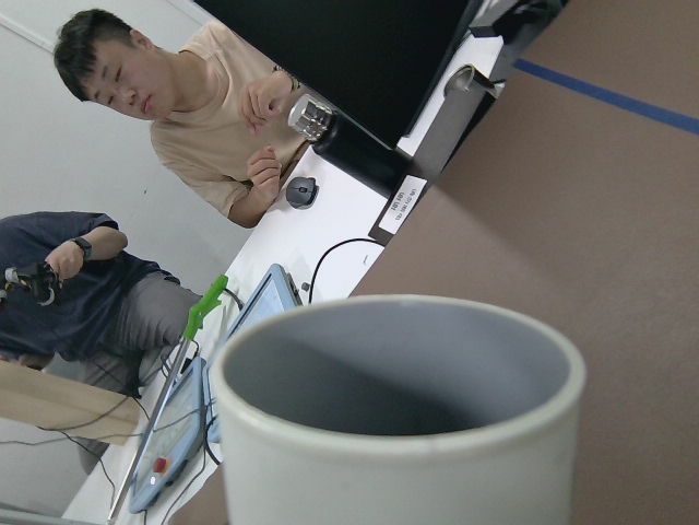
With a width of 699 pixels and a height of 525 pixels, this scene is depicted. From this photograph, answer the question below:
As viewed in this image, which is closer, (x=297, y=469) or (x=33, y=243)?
(x=297, y=469)

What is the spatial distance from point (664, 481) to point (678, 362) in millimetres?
67

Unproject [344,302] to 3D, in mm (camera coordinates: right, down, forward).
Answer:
(-2, 12, 147)

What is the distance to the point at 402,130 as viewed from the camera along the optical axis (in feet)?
1.949

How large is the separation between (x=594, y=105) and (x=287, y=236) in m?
0.757

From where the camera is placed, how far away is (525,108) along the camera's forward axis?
48.8 cm

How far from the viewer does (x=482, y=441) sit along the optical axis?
8.2cm

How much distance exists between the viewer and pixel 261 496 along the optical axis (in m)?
0.092

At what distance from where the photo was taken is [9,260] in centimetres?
146.1

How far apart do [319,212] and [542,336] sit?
0.909 meters

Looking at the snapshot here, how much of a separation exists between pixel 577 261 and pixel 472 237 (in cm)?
11.7

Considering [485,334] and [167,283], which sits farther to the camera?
[167,283]

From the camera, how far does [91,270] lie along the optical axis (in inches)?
61.57

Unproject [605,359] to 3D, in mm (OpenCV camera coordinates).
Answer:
(166, 64, 328)

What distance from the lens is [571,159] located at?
42.1 cm

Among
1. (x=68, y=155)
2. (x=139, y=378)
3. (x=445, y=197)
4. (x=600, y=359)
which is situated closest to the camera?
(x=600, y=359)

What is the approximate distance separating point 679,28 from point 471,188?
208 millimetres

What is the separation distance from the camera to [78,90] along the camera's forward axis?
1076 mm

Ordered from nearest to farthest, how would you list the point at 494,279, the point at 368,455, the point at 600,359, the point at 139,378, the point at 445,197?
1. the point at 368,455
2. the point at 600,359
3. the point at 494,279
4. the point at 445,197
5. the point at 139,378

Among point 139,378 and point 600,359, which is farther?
point 139,378

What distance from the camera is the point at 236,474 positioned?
97 millimetres

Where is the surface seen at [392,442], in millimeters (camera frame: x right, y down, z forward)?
(7, 29, 82)

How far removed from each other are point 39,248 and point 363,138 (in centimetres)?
126.8
